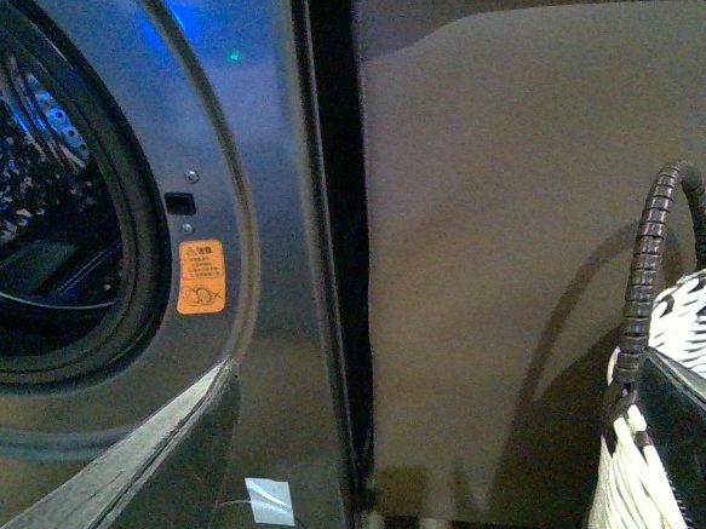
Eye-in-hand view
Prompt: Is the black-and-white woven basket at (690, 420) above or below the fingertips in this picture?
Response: below

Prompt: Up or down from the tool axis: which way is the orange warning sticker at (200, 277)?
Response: down

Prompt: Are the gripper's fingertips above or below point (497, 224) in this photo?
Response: below

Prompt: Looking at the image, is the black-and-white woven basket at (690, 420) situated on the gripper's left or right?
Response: right

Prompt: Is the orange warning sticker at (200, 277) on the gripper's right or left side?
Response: left

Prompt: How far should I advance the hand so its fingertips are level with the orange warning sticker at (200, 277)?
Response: 0.213 meters

